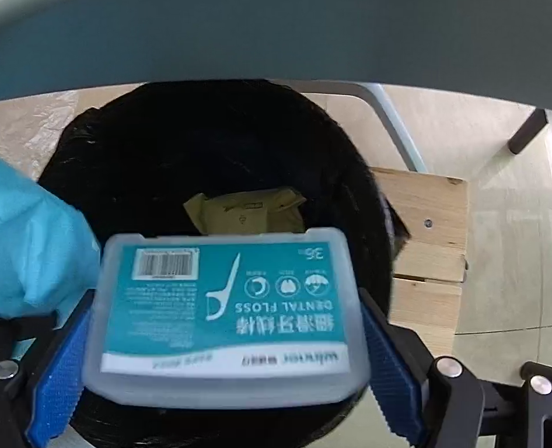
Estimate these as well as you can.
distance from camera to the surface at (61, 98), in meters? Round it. 0.44 m.
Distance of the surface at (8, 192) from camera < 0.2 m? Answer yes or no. Yes.
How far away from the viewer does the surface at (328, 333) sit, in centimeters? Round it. 9 cm.
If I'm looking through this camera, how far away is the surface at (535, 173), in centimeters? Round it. 82 cm.
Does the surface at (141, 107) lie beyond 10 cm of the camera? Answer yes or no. Yes.
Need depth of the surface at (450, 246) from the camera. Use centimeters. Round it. 38 cm.
